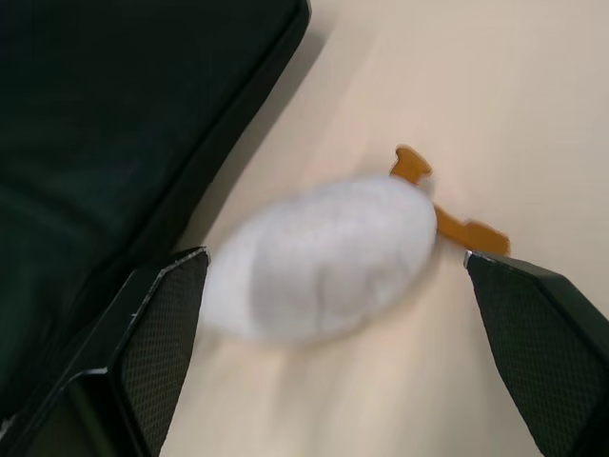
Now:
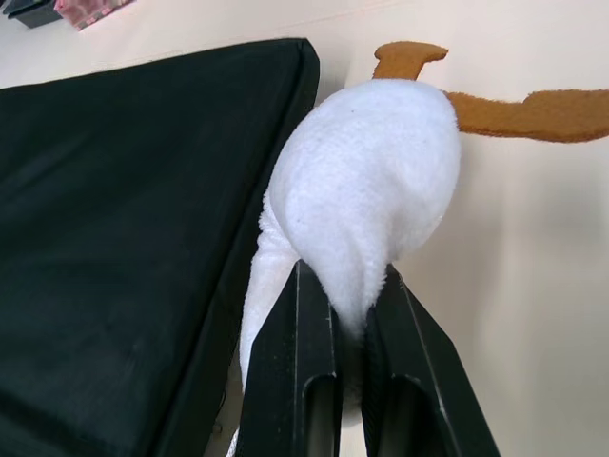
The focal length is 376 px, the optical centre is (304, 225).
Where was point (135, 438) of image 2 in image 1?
[144, 201]
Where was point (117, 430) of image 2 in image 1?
[131, 194]
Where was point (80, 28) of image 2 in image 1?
out of view
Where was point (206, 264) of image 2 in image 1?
[213, 112]
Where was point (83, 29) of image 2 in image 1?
out of view
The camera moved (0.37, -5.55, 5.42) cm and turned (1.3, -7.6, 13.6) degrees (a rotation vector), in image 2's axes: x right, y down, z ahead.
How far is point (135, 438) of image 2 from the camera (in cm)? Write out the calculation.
Match in image 1: (144, 201)
Lens distortion: small
Without the rotation = (144, 201) rotated by (-1.3, 7.6, -13.6) degrees = (200, 241)
Shift in y = 241 - 438 = -197 px
Pixels from centre = 241 - 225 = 16 px
Depth = (focal length * move down - pixels from centre * move ahead) / shift = (376 * (-5.55) - 16 * 5.42) / (-197) = (-2086.8 - 86.72) / (-197) = -2173.52 / (-197) = 11.0 cm
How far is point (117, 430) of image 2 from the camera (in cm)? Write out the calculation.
Match in image 1: (131, 194)
Lens distortion: small
Without the rotation = (131, 194) rotated by (-1.3, 7.6, -13.6) degrees = (187, 238)
Shift in y = 238 - 430 = -192 px
Pixels from centre = 238 - 225 = 13 px
Depth = (focal length * move down - pixels from centre * move ahead) / shift = (376 * (-5.55) - 13 * 5.42) / (-192) = (-2086.8 - 70.46) / (-192) = -2157.26 / (-192) = 11.2 cm
